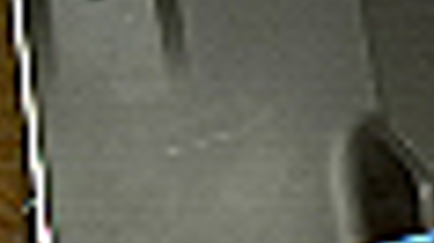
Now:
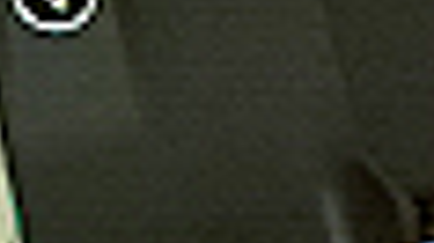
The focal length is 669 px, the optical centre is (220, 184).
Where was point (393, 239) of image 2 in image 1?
[411, 222]
